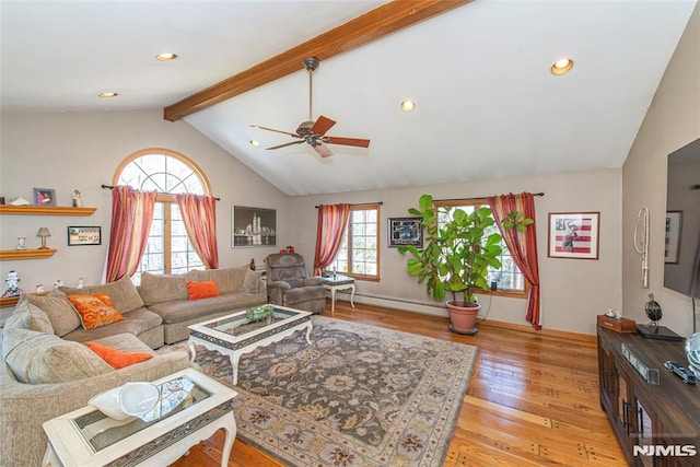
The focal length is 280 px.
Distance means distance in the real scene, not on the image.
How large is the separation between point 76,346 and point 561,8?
4187mm

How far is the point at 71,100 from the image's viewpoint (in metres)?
3.29

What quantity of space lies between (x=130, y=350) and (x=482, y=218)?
452 centimetres

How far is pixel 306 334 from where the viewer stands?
3.97m

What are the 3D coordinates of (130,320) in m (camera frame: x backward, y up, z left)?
(-3.42, -1.06, 2.66)

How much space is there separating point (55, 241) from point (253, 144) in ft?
10.1

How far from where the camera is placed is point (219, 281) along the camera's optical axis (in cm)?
494

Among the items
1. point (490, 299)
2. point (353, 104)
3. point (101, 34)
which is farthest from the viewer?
point (490, 299)

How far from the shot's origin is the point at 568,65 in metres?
2.68

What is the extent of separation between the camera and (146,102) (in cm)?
405

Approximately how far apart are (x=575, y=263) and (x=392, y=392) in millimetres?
3395

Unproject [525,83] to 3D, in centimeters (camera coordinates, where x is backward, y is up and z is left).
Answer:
(-295, 157, -184)

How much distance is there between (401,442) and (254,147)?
4.98m

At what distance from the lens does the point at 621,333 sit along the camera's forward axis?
7.41 ft

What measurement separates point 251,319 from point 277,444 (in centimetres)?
159

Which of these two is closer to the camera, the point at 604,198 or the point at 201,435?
the point at 201,435

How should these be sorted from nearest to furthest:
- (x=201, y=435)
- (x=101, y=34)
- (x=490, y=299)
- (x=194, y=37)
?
(x=201, y=435)
(x=101, y=34)
(x=194, y=37)
(x=490, y=299)

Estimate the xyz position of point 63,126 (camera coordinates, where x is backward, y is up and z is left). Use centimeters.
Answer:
(-375, 143, 381)

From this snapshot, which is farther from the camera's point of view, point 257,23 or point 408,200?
point 408,200

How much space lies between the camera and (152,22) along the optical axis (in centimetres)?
201

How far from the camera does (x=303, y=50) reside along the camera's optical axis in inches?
116

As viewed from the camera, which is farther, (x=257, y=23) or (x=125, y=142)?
(x=125, y=142)

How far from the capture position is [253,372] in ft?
10.0
